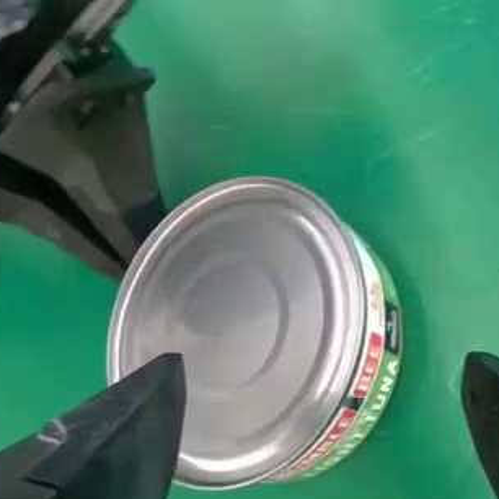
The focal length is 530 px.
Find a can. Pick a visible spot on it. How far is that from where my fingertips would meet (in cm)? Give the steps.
Where the fingertips would meet: pixel (338, 381), depth ≈ 10.9 cm
Can: pixel (253, 331), depth ≈ 13.7 cm
Ahead = object depth − fingertip depth = 13.7 − 10.9 = 2.8 cm
Right of the fingertips ≈ -1.9 cm
Down from the fingertips ≈ -0.8 cm
Total distance = √(ahead² + right² + down²) = √(2.8² + (-1.9)² + (-0.8)²) = 3.5 cm
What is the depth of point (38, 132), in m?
0.150
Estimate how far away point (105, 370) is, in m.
0.211
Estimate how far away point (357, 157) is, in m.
0.173
